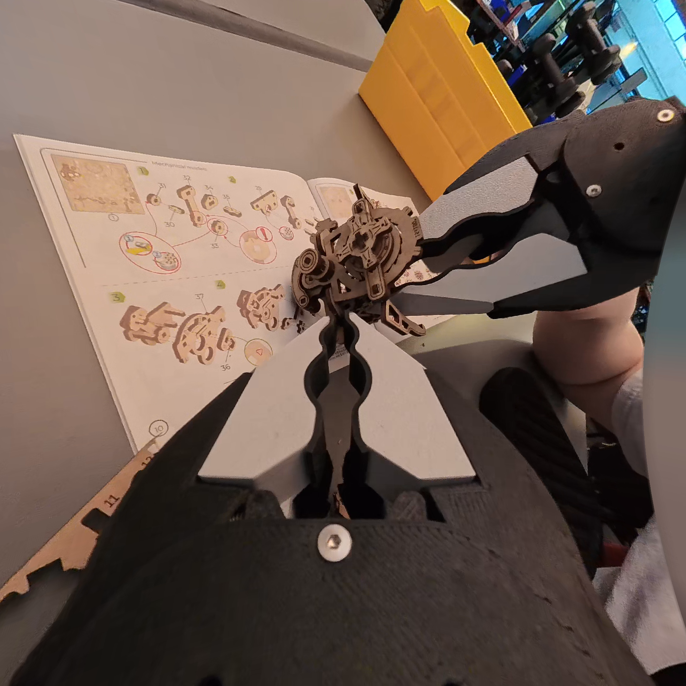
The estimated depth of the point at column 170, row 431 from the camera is 0.113 m.
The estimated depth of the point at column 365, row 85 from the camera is 0.326 m.
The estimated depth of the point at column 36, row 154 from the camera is 0.118 m.
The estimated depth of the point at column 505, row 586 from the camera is 0.045 m.
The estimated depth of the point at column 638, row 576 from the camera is 0.238 m.
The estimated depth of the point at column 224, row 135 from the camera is 0.186 m.
